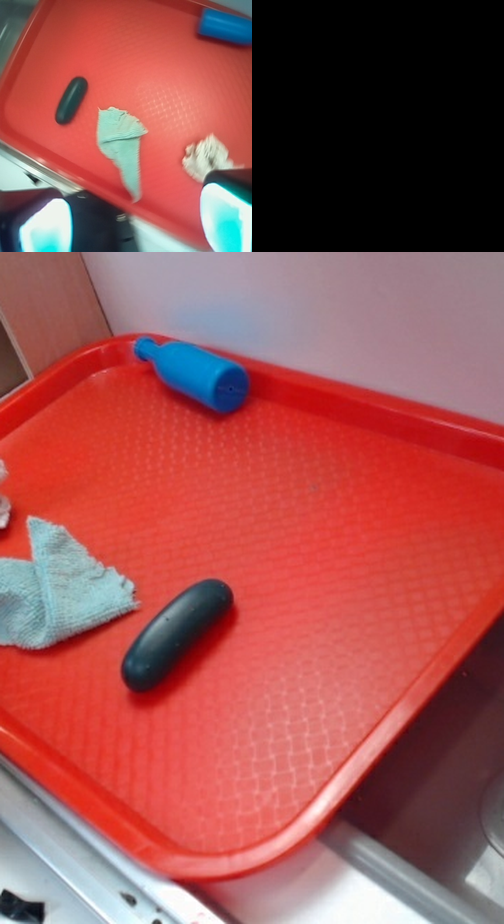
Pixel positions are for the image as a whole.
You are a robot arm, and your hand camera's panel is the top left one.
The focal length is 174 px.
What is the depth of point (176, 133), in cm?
25.0
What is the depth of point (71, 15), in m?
0.274
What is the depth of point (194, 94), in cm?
25.1
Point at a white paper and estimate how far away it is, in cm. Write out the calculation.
Pixel: (207, 155)
Edges: (185, 171), (227, 150)
Size in the image = √((227 − 185)² + (171 − 150)²) = 47 px
True size ≈ 6.5 cm
Distance from the camera = focal length × true size ÷ size in the image = 174 × 6.5 ÷ 47 = 24.1 cm
